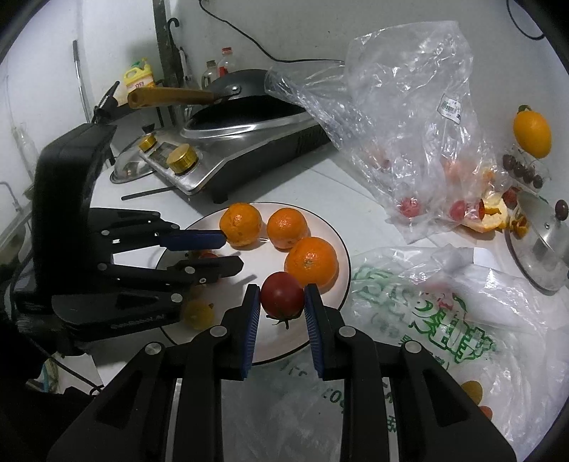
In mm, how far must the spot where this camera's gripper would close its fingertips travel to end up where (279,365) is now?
66

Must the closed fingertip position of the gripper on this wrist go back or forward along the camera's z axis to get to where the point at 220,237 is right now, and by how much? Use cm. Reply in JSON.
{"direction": "forward", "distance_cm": 6.6}

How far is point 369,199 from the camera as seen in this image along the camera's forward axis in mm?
289

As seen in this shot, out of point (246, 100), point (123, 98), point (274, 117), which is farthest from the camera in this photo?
point (123, 98)

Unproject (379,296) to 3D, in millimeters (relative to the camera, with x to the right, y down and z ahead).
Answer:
(89, 58, 178)

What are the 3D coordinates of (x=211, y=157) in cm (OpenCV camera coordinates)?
(-8.7, -9.2, 25.1)

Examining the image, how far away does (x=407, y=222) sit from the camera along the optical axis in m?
0.236

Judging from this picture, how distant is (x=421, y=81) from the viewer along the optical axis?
0.168 m

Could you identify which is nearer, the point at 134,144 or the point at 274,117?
the point at 274,117

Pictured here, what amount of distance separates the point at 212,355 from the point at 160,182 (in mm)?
434

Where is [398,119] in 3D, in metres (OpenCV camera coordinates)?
(0.140, -0.133, 0.208)

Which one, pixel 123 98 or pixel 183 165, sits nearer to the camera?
pixel 183 165

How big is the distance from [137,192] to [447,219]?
55.4 centimetres

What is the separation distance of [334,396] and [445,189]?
246 millimetres

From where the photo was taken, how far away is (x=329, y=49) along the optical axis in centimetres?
42.0

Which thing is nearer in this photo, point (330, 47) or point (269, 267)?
point (269, 267)

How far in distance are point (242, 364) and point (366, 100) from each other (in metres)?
0.270

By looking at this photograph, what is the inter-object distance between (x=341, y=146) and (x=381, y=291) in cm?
22.9

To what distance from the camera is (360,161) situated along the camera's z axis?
295mm

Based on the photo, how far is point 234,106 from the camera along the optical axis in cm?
36.1

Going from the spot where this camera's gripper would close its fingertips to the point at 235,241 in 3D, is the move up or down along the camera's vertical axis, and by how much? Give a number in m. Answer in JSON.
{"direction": "up", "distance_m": 0.027}

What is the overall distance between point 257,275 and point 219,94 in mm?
370

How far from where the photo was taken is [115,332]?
0.084 meters

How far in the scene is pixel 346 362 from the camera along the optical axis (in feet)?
0.216

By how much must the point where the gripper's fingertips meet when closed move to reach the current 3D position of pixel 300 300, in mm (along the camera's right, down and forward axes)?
(9, 1, -14)

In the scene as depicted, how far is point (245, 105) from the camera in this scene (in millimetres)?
357

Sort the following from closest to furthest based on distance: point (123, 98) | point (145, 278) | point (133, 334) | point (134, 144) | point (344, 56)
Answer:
point (145, 278) < point (133, 334) < point (344, 56) < point (134, 144) < point (123, 98)
